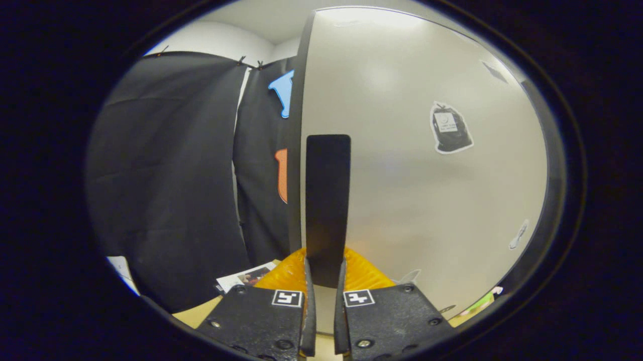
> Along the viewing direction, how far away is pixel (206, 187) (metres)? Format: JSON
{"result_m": 0.602}
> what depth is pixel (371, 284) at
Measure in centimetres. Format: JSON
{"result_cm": 7.7}
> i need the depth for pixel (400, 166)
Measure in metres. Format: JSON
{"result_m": 0.139}
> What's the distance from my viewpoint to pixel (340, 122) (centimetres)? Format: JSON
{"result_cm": 14.8}
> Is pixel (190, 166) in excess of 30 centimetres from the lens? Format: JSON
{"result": true}
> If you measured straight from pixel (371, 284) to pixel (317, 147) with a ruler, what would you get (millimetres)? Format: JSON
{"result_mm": 107}
